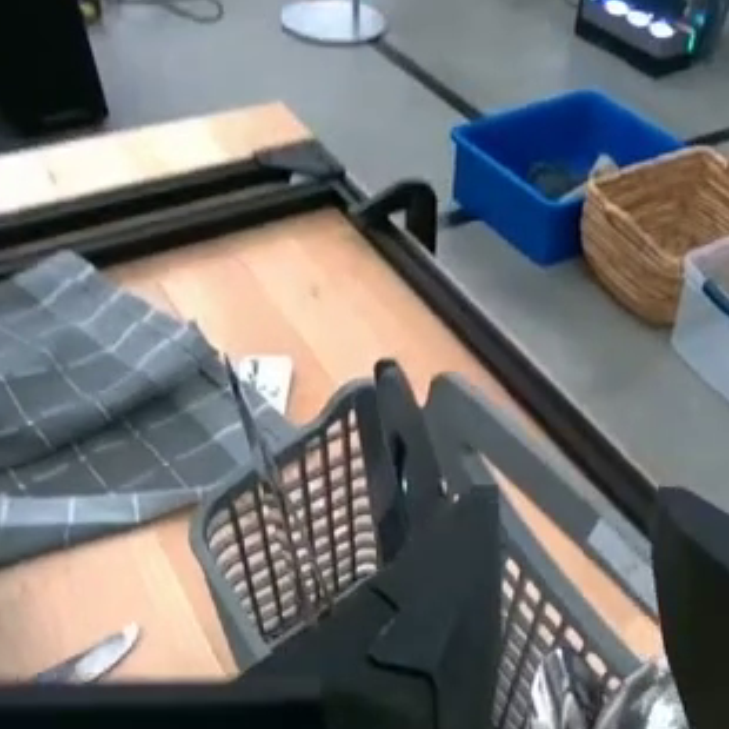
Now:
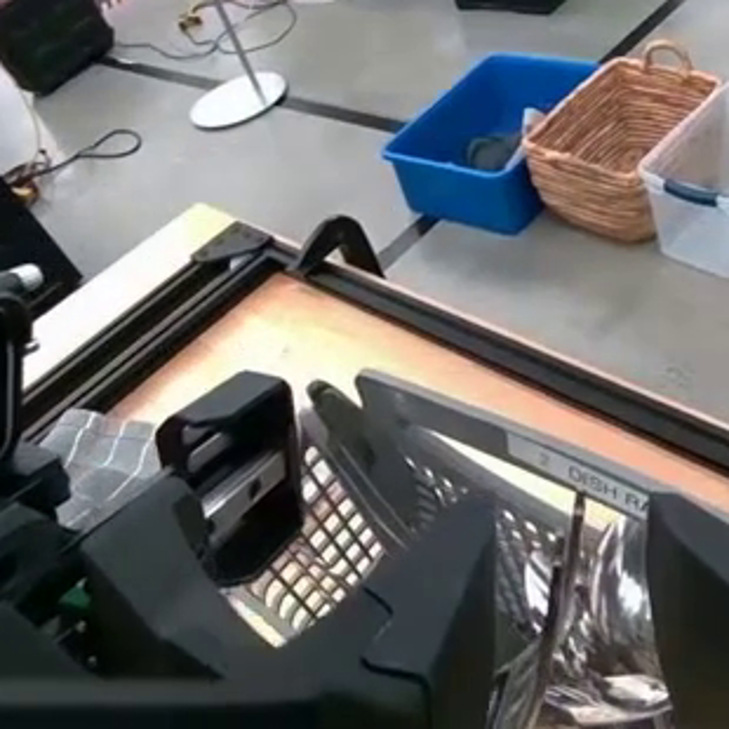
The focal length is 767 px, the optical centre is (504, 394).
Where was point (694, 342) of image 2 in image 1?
[667, 440]
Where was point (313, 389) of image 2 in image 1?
[379, 365]
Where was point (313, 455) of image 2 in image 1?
[341, 429]
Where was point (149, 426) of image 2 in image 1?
[144, 306]
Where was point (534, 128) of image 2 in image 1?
[604, 176]
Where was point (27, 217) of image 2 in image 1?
[82, 35]
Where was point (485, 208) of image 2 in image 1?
[526, 228]
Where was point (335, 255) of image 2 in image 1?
[398, 216]
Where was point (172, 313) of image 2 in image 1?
[211, 201]
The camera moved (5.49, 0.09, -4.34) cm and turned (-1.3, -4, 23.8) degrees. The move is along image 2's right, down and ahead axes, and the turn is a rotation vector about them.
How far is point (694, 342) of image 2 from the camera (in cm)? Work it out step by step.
Same point in image 1: (667, 440)
Lens distortion: small
Without the rotation = (667, 440) rotated by (1.3, 4, -23.8) degrees = (724, 342)
Disparity in x = 724 - 694 = 30 px
Pixels from centre = 724 - 504 = 220 px
Depth = (focal length * move right - pixels from centre * move ahead) / disparity = (767 * 5.49 - 220 * (-4.34)) / 30 = (4210.83 - (-954.8)) / 30 = 5165.63 / 30 = 172.2 cm
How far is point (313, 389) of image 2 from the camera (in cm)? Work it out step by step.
Same point in image 1: (379, 365)
Lens distortion: small
Without the rotation = (379, 365) rotated by (1.3, 4, -23.8) degrees = (427, 390)
Disparity in x = 427 - 313 = 114 px
Pixels from centre = 427 - 504 = -77 px
Depth = (focal length * move right - pixels from centre * move ahead) / disparity = (767 * 5.49 - (-77) * (-4.34)) / 114 = (4210.83 - 334.18) / 114 = 3876.65 / 114 = 34.0 cm
